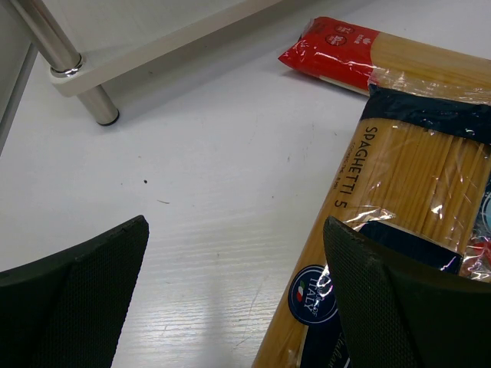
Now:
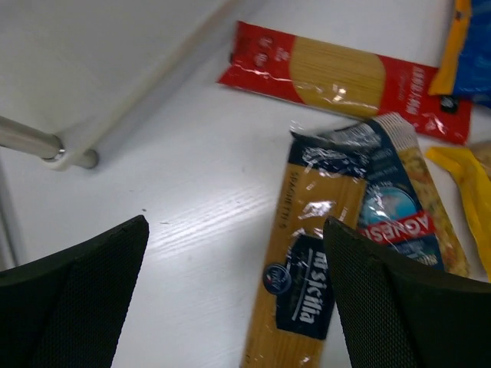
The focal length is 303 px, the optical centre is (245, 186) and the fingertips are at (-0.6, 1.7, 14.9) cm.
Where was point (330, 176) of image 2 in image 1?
[430, 134]
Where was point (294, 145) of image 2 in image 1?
[372, 98]
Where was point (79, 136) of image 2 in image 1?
[102, 57]
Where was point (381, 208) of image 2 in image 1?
out of view
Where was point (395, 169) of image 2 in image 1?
out of view
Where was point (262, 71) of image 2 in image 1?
[337, 53]
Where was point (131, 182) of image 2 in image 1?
[144, 148]
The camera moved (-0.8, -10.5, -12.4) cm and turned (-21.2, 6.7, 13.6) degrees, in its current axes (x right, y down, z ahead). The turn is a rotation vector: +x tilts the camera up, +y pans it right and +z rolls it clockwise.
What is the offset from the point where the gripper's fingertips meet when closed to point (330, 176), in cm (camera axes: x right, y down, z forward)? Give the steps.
Match in image 1: (430, 134)
Lens distortion: small
Without the rotation = (430, 134) rotated by (21.2, -6.7, -13.6) degrees = (378, -32)
Parallax in y = -32 − 176 = -208 px
Pixels from centre = -32 − 186 = -218 px
Depth = (focal length × move down − pixels from centre × move ahead) / parallax = (303 × (-10.5) − (-218) × (-12.4)) / (-208) = (-3181.5 − 2703.2) / (-208) = -5884.7 / (-208) = 28.3 cm
Right of the camera = (x − centre x) × depth / focal length = (330 − 245) × 28.3 / 303 = 7.9 cm
Down from the camera = (y − centre y) × depth / focal length = (176 − 186) × 28.3 / 303 = -0.9 cm
Offset = (right, down, depth) − fingertips = (7.9, -0.9, 28.3) − (-0.6, 1.7, 14.9) = (8.5, -2.6, 13.4) cm
Would the fingertips close on that exact spot? no
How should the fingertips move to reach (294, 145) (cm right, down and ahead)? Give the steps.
Match in image 1: (372, 98)
Lens distortion: small
Without the rotation = (372, 98) rotated by (21.2, -6.7, -13.6) degrees = (312, -68)
Parallax in y = -68 − 145 = -213 px
Pixels from centre = -68 − 186 = -254 px
Depth = (focal length × move down − pixels from centre × move ahead) / parallax = (303 × (-10.5) − (-254) × (-12.4)) / (-213) = (-3181.5 − 3149.6) / (-213) = -6331.1 / (-213) = 29.7 cm
Right of the camera = (x − centre x) × depth / focal length = (294 − 245) × 29.7 / 303 = 4.8 cm
Down from the camera = (y − centre y) × depth / focal length = (145 − 186) × 29.7 / 303 = -4.0 cm
Offset = (right, down, depth) − fingertips = (4.8, -4.0, 29.7) − (-0.6, 1.7, 14.9) = (5.4, -5.7, 14.8) cm
Would the fingertips close on that exact spot? no
